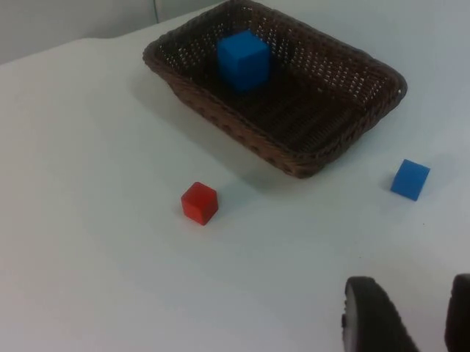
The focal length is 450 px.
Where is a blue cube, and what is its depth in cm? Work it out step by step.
Position in the image: (412, 175)
Endpoints: (403, 195), (416, 163)
Apparent size = √((416 − 403)² + (195 − 163)²) = 35 px
Actual size ≈ 3.7 cm
Depth = focal length × actual size ÷ apparent size = 450 × 3.7 ÷ 35 = 47.6 cm
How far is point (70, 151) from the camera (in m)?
0.553
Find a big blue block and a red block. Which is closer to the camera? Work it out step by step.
Big blue block: at (242, 53), depth ≈ 56.3 cm
Red block: at (200, 202), depth ≈ 46.3 cm
Compare the depths: 46.3 < 56.3
Closer to the camera: red block
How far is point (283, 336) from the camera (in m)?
0.400
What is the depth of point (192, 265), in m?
0.449
